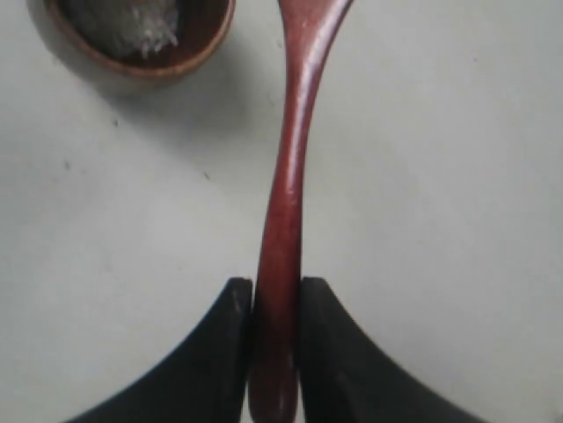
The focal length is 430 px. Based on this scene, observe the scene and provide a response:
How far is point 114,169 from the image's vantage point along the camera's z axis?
0.226 m

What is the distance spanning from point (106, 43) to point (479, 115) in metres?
0.273

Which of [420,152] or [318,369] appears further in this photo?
[420,152]

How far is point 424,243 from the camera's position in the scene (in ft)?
1.097

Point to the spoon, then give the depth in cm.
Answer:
(290, 168), 11.0 cm

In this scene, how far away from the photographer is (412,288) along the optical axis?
33.6 cm

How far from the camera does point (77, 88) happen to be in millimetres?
211

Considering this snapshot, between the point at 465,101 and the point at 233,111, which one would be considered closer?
the point at 233,111

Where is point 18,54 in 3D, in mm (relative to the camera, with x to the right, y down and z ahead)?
(-119, -63, 198)

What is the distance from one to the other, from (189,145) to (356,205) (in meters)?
0.124

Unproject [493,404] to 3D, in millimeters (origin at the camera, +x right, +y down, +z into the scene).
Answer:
(196, 194, 404)

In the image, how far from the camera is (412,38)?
0.297 meters

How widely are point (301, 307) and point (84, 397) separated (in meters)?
0.190

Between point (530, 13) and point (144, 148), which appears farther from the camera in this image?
point (530, 13)

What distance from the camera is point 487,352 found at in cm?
38.9

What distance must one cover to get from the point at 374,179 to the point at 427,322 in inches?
5.20

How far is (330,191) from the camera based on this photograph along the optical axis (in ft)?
0.946

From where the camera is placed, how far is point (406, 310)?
33.7 centimetres
